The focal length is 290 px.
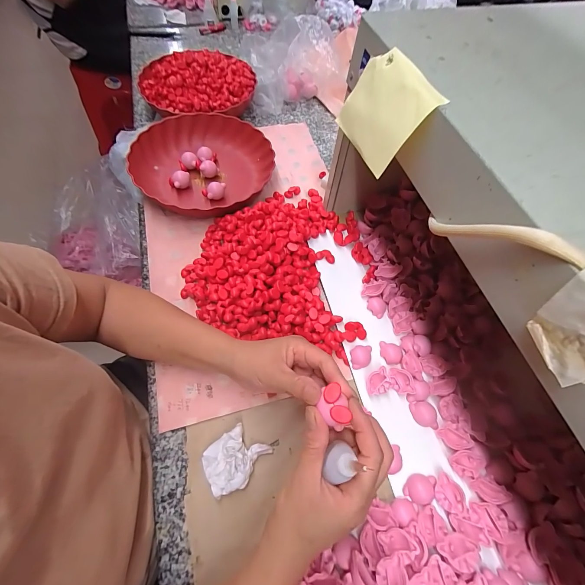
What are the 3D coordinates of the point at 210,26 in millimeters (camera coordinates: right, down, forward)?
(-242, -790, 856)

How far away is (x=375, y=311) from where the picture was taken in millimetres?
415

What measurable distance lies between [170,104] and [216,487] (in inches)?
26.64

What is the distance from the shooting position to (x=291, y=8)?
85.3 centimetres

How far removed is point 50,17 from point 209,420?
1503mm

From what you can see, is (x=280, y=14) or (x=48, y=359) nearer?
(x=48, y=359)

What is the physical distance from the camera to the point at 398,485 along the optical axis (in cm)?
33.1

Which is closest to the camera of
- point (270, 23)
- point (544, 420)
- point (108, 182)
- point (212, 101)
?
point (544, 420)

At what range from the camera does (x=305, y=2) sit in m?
0.836

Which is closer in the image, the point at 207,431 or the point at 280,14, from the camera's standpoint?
the point at 207,431

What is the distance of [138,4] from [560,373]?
4.504 ft

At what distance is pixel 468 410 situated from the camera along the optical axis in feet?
1.155

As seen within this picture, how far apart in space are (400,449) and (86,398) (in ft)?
1.101

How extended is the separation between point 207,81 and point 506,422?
772 millimetres

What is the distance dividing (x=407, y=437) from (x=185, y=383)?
0.285m

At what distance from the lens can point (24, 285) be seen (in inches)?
9.63

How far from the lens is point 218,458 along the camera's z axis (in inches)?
13.09

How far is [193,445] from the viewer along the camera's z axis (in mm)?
343

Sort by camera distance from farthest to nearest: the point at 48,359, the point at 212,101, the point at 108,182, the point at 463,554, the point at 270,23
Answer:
the point at 108,182
the point at 270,23
the point at 212,101
the point at 463,554
the point at 48,359

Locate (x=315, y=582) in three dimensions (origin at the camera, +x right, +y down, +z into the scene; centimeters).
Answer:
(2.2, 28.1, 27.9)

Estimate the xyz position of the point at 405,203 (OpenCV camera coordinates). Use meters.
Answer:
(0.182, -0.144, 0.463)

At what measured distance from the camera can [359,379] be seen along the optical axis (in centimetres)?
37.9
